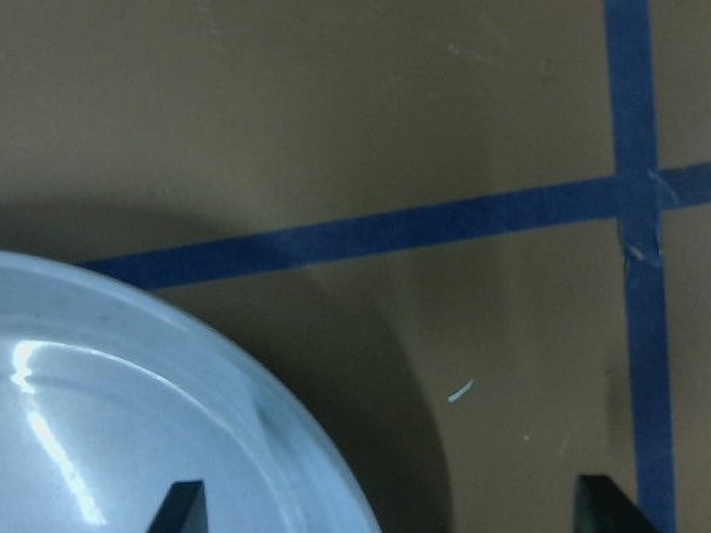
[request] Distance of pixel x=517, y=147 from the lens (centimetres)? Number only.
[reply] 15.0
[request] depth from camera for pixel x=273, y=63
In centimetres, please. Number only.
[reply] 14.7
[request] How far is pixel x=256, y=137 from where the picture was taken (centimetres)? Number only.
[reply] 15.1
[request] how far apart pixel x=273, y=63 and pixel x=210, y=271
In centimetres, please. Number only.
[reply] 5.2
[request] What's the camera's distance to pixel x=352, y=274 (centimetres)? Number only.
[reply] 15.8
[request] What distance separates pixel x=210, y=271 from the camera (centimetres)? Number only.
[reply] 15.8
